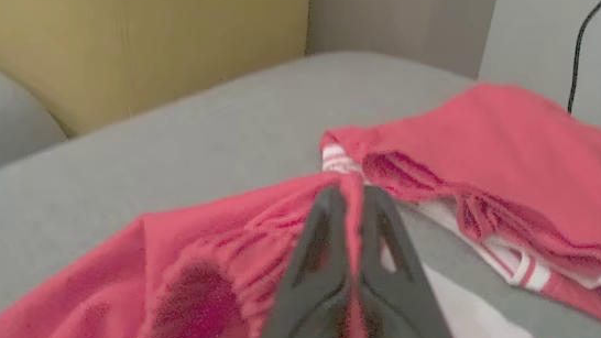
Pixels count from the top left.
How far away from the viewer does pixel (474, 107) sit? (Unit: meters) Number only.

0.392

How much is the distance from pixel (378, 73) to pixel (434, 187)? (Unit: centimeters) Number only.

27.0

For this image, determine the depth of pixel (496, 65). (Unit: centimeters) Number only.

85.2

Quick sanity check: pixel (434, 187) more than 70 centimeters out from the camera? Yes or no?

no

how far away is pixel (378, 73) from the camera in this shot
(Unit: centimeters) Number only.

55.3

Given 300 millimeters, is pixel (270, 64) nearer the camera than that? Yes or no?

no

